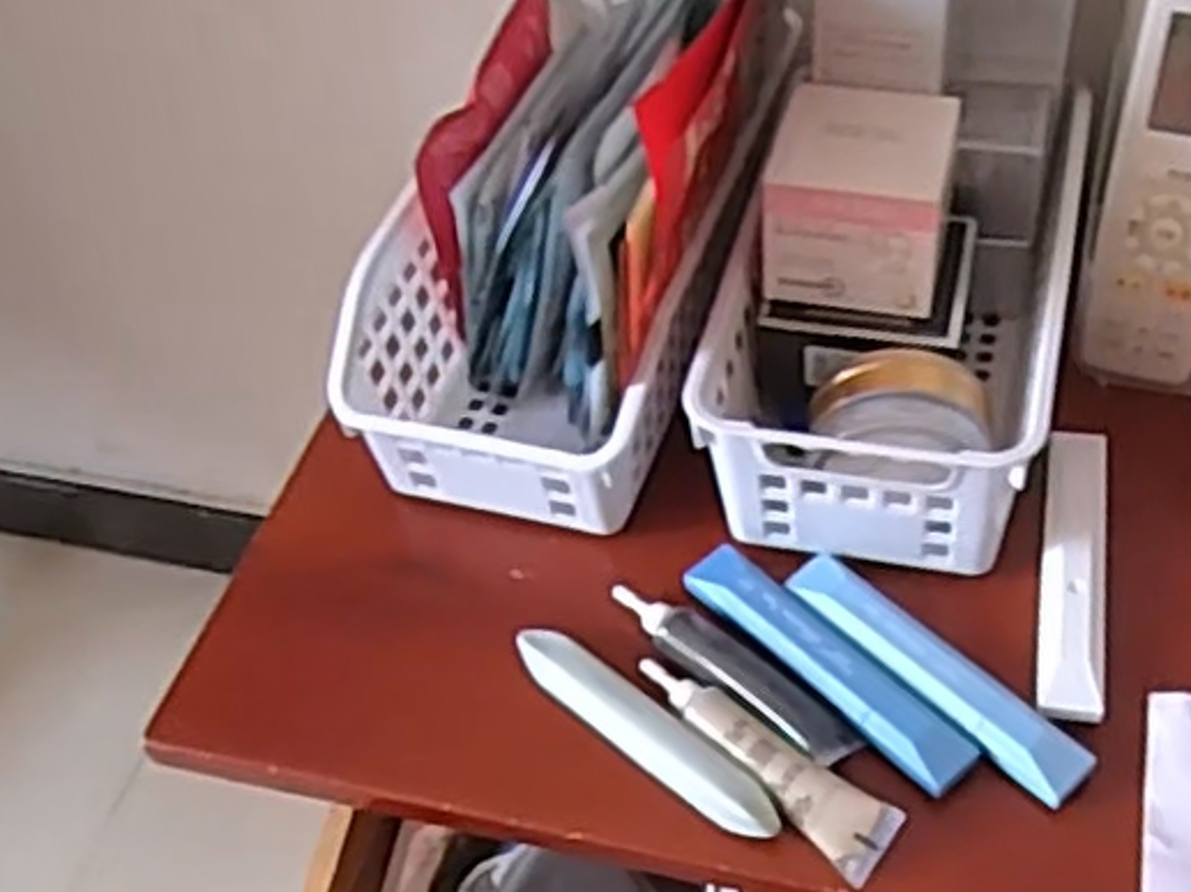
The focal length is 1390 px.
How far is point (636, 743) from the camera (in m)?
0.485
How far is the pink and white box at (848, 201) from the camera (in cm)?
51.7
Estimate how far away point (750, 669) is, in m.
0.495
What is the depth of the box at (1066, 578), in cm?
52.0
